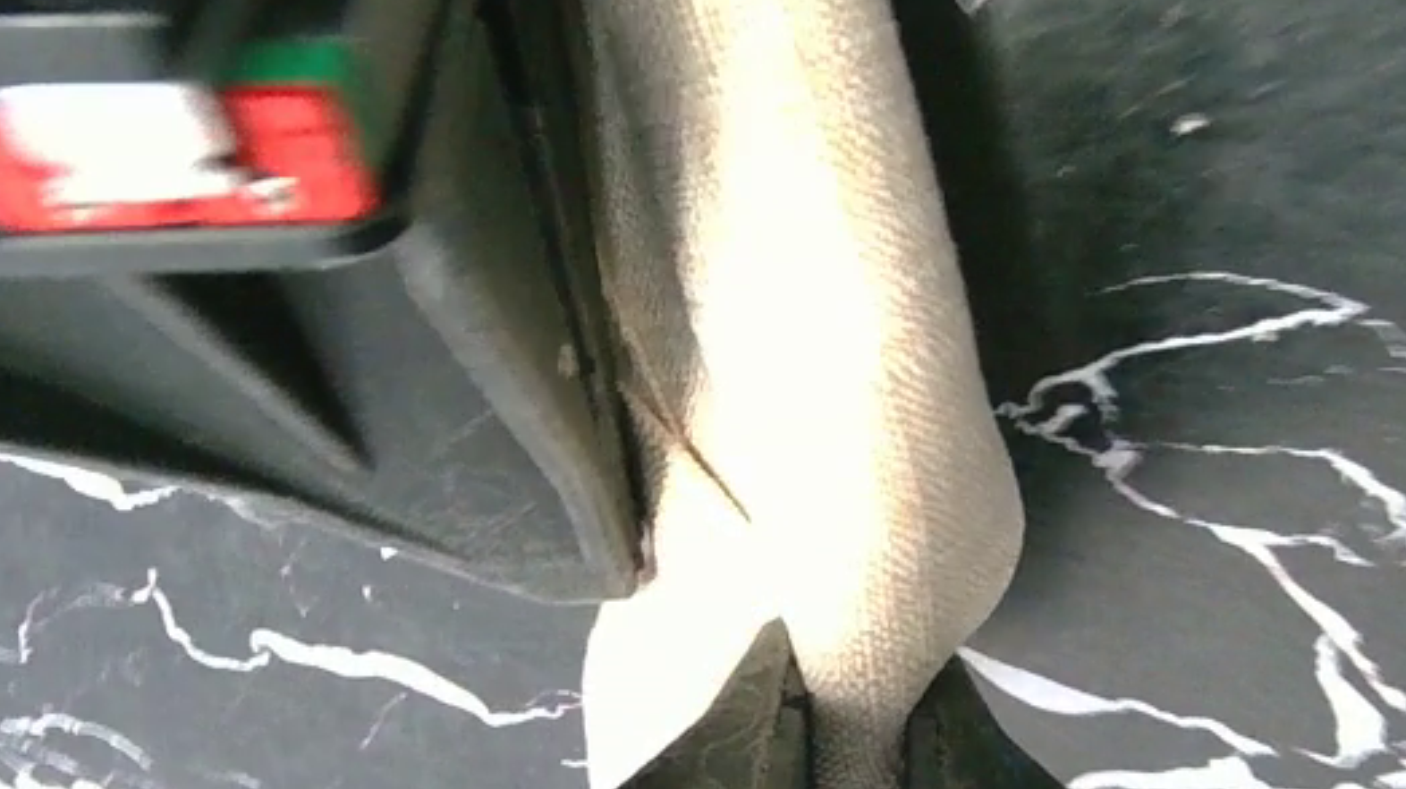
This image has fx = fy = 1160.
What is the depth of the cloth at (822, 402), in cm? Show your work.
Actual size ≈ 4.0 cm
Edge pixels: (632, 409), (986, 397)
Apparent size = sqrt((986 - 632)^2 + (409 - 397)^2) = 354 px
Distance = focal length * actual size / apparent size = 1160 * 4.0 / 354 = 13.1 cm
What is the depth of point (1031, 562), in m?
0.15
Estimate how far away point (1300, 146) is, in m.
0.12
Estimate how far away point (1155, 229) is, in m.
0.12
